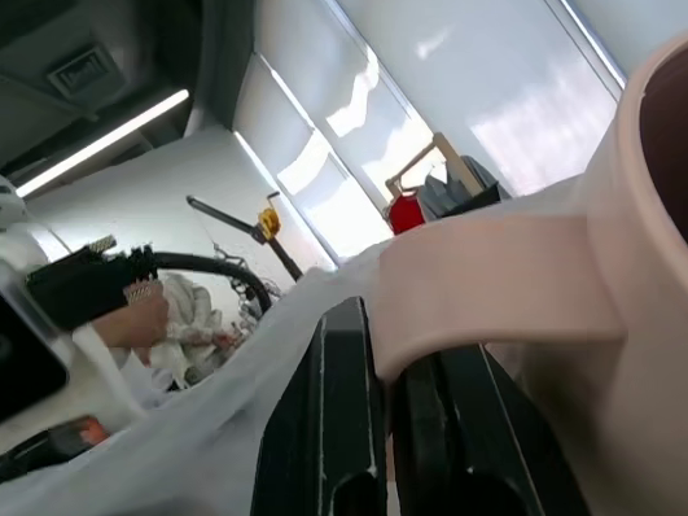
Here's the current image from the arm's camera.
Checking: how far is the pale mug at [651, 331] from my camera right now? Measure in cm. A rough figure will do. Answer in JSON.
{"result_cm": 6}
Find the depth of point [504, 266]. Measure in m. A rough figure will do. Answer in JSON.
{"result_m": 0.07}
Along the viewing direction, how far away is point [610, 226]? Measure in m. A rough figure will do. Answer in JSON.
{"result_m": 0.06}
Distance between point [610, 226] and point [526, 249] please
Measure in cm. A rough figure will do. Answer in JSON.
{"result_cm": 1}
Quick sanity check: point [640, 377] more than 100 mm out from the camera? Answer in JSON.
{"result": false}
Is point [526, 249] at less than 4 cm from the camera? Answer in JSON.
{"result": false}
